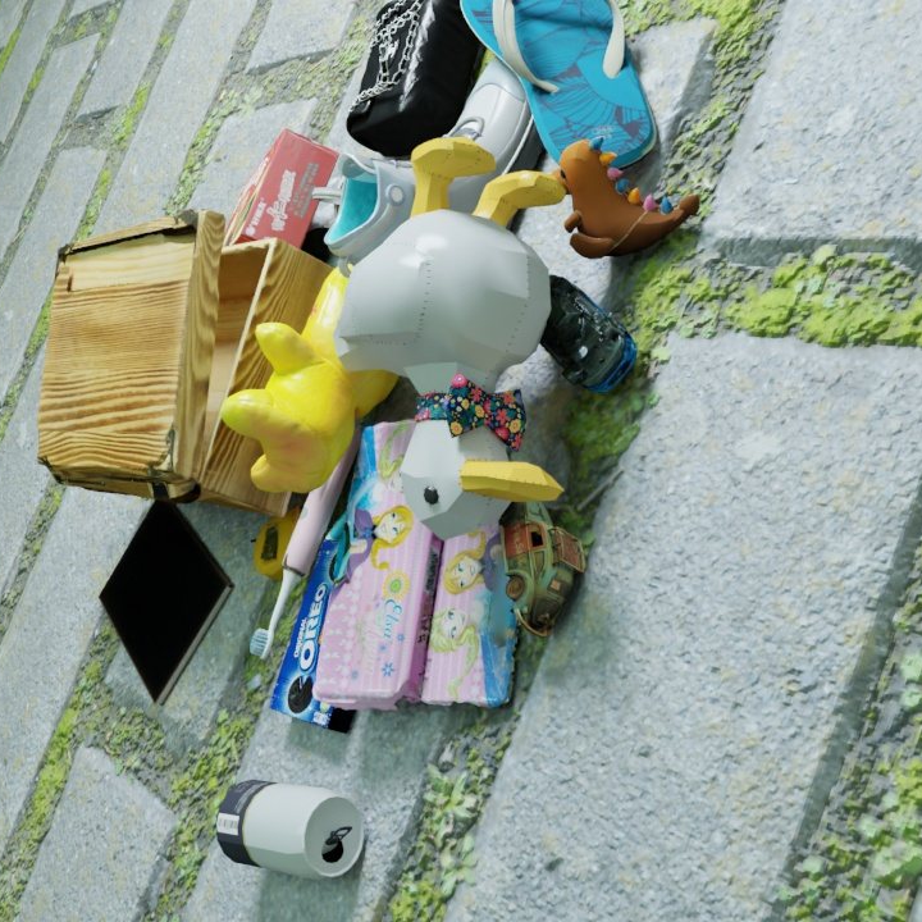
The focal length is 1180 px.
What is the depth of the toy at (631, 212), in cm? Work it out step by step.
Edge pixels: (564, 148), (696, 214)
True size ≈ 10.6 cm
Size in the image = √((696 − 564)² + (214 − 148)²) = 148 px
Distance = focal length × true size / size in the image = 1180 × 10.6 / 148 = 84.5 cm
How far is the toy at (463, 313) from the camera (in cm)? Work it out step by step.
Edge pixels: (451, 137), (446, 539)
True size ≈ 28.5 cm
Size in the image = √((451 − 446)² + (539 − 137)²) = 402 px
Distance = focal length × true size / size in the image = 1180 × 28.5 / 402 = 83.7 cm
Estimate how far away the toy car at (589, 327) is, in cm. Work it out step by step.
Edge pixels: (550, 285), (637, 357)
True size ≈ 8.2 cm
Size in the image = √((637 − 550)² + (357 − 285)²) = 113 px
Distance = focal length × true size / size in the image = 1180 × 8.2 / 113 = 85.6 cm
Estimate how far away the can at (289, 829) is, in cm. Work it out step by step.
Edge pixels: (216, 816), (364, 841)
True size ≈ 11.3 cm
Size in the image = √((364 − 216)² + (841 − 816)²) = 150 px
Distance = focal length × true size / size in the image = 1180 × 11.3 / 150 = 88.9 cm
